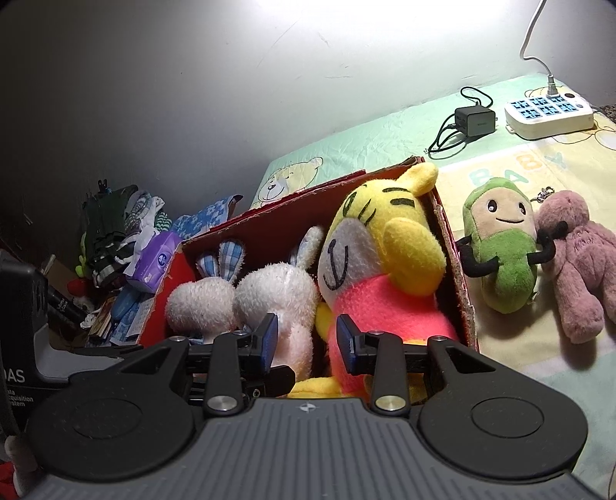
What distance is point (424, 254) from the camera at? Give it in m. 0.145 metres
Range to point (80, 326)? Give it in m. 0.671 metres
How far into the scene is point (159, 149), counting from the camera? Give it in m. 0.725 metres
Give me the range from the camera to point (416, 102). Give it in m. 0.565 metres
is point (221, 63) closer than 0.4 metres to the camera no
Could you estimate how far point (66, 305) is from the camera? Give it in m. 0.689 metres
